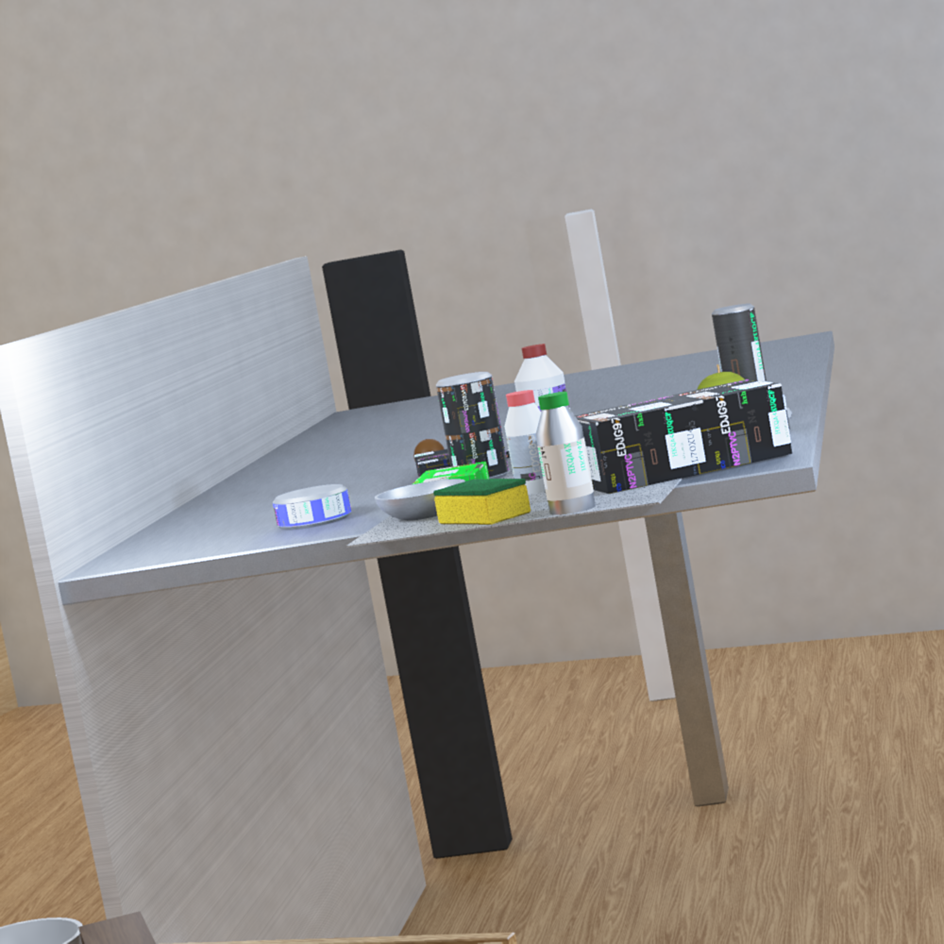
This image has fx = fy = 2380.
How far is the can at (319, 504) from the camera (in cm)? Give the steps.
Real span ≈ 8.4 cm
Edges: (275, 514), (349, 499)
Span in the image = √((349 - 275)² + (514 - 499)²) = 76 px
Depth = focal length × real span / span in the image = 2380 × 8.4 / 76 = 263.1 cm
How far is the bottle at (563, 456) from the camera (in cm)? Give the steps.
Real span ≈ 12.3 cm
Edges: (552, 393), (573, 513)
Span in the image = √((573 - 552)² + (513 - 393)²) = 122 px
Depth = focal length × real span / span in the image = 2380 × 12.3 / 122 = 240.0 cm
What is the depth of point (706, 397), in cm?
251.5
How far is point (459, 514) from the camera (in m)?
2.458
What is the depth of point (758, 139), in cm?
520.0
